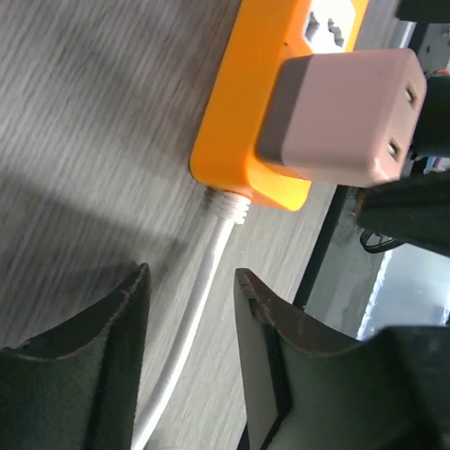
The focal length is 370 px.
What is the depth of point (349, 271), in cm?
29.7
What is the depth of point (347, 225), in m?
0.279
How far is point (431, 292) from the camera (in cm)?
53.1
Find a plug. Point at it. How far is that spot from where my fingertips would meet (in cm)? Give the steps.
Where the fingertips would meet: at (194, 272), depth ≈ 14.9 cm
Plug: at (342, 117), depth ≈ 11.5 cm
Ahead = object depth − fingertip depth = 11.5 − 14.9 = -3.4 cm
Right of the fingertips ≈ 4.7 cm
Down from the fingertips ≈ -5.3 cm
Total distance = √(ahead² + right² + down²) = √((-3.4)² + 4.7² + (-5.3)²) = 7.9 cm
